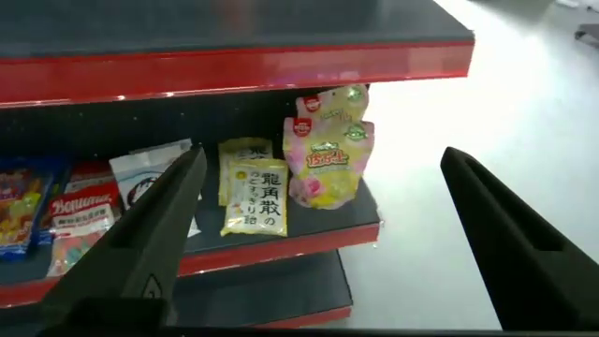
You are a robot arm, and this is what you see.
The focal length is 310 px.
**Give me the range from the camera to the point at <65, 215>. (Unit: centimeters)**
58.1 cm.

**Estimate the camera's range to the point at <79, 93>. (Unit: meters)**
0.266 m.

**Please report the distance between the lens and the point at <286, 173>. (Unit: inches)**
28.0 in.

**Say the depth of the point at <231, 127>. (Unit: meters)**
0.764 m.

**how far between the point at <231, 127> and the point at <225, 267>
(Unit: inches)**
13.2 in.

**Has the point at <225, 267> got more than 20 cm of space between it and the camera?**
Yes.

